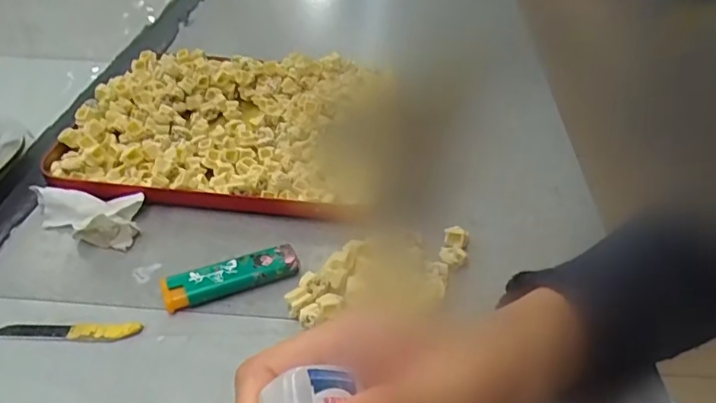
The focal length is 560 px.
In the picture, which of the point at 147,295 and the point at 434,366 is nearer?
the point at 434,366

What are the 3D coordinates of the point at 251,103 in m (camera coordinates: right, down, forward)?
(-0.096, -0.089, 0.509)

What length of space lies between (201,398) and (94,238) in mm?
140

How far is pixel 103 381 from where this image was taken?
11.34 inches

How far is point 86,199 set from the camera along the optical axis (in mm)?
379

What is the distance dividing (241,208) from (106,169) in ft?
0.36

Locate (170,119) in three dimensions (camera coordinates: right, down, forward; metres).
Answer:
(-0.150, -0.065, 0.452)

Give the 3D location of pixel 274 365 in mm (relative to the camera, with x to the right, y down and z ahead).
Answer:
(-27, 53, 184)

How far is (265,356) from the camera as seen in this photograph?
18.7 cm

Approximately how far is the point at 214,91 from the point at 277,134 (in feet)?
0.30

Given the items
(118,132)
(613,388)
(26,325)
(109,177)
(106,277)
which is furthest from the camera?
(118,132)

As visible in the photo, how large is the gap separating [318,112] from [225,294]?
18.5cm

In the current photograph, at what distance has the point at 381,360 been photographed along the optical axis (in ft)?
0.62

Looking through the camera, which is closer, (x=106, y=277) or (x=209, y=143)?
(x=106, y=277)

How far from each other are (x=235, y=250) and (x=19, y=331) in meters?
0.13

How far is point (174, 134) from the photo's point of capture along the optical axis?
449 mm

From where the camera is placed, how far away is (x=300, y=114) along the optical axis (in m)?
0.46

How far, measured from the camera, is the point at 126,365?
295 mm

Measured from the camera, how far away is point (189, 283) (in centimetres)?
32.6

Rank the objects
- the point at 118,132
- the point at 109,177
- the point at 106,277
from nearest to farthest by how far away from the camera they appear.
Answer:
the point at 106,277
the point at 109,177
the point at 118,132

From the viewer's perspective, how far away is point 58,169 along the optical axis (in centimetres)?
39.4

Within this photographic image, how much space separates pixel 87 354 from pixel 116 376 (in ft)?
0.07
